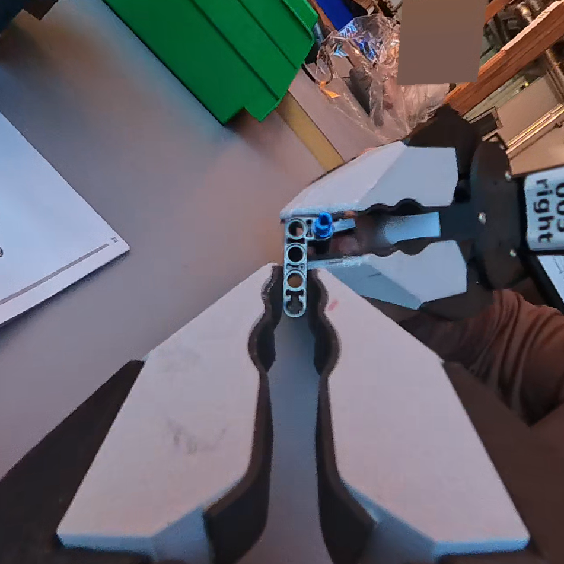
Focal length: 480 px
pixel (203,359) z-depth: 3.7 inches.
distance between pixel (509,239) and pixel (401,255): 3.8 inches.
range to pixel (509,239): 9.6 inches.
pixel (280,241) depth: 14.4 inches.
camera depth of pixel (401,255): 7.1 inches.
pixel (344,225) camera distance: 6.5 inches.
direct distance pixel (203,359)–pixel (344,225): 3.4 inches.
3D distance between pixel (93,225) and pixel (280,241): 6.8 inches.
